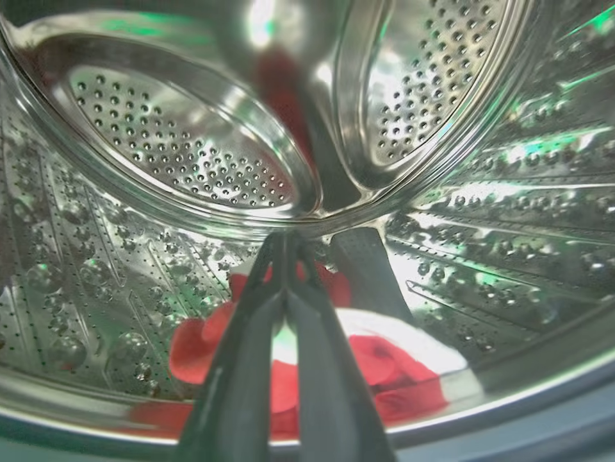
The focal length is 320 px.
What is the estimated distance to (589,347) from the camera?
0.159m

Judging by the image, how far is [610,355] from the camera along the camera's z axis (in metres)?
0.149

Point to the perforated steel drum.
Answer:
[173, 147]

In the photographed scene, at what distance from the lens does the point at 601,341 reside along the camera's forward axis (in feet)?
0.515

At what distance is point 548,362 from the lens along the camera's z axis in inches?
6.59
